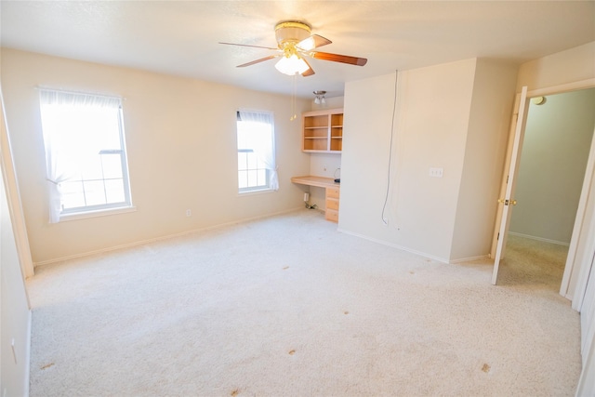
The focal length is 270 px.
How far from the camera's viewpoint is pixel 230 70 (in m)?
3.55

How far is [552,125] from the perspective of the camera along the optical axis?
4.03 m

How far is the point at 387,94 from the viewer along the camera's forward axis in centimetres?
372

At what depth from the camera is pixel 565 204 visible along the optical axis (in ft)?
13.2

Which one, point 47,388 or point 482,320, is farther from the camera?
point 482,320

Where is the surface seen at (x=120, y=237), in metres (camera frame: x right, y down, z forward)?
(-2.47, 0.54, 3.75)

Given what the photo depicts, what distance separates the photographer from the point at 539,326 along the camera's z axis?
2.20 metres

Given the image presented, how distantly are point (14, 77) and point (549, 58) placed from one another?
562 centimetres

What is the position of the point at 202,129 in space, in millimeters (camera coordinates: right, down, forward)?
(-1529, -1104, 4328)

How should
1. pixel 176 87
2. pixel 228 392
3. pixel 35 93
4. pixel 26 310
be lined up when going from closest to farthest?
pixel 228 392 → pixel 26 310 → pixel 35 93 → pixel 176 87

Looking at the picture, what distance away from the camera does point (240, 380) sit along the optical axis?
168 centimetres

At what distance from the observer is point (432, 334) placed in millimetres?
2107

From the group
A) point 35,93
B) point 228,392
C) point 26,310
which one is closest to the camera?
point 228,392

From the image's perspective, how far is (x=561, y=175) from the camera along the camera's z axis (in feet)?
13.2

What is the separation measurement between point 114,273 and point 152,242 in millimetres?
1000

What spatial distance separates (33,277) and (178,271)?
1.47m

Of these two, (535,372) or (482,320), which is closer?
(535,372)

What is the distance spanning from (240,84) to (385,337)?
13.3 feet

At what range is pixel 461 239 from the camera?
341 cm

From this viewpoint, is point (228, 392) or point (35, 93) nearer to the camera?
point (228, 392)

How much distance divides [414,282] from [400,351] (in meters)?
1.14

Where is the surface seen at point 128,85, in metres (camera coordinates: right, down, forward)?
(-2.22, -1.49, 3.54)

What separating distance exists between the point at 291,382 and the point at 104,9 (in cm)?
290
